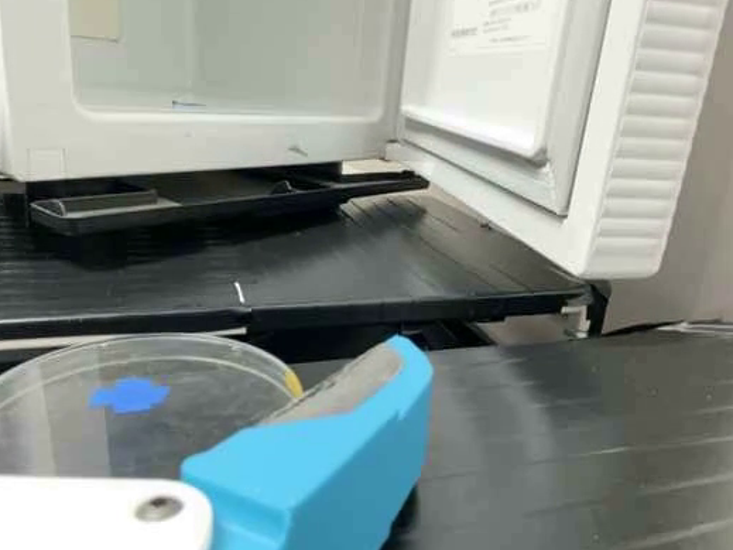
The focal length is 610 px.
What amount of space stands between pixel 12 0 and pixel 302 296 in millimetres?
198

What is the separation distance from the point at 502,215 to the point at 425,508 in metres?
0.19

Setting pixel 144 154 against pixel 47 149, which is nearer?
pixel 47 149

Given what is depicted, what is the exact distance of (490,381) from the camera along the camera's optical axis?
213 millimetres

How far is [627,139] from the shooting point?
22.7 cm

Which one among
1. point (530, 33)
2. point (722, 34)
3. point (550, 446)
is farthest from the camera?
point (722, 34)

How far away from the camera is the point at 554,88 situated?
250 mm

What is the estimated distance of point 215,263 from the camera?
344 mm

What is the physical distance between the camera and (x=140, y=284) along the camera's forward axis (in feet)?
1.01

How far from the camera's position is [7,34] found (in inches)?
11.81

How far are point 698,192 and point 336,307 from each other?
0.685 ft

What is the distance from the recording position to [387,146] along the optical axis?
0.54 m

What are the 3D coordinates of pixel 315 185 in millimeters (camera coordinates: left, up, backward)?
(40, 71, -489)

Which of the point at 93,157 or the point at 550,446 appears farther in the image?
the point at 93,157

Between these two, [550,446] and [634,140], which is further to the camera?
[634,140]

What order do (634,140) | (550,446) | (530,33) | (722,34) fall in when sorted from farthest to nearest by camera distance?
(722,34), (530,33), (634,140), (550,446)

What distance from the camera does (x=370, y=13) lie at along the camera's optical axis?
0.52 meters

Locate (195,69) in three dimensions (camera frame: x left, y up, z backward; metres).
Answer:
(0.185, 0.222, -0.670)

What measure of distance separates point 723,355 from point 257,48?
50.7cm

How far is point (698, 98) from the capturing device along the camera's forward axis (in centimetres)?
22.7

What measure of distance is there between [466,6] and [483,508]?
1.047ft

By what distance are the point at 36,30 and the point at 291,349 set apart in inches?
8.01

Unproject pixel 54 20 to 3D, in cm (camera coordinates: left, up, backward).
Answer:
(15.7, 12.8, -31.3)
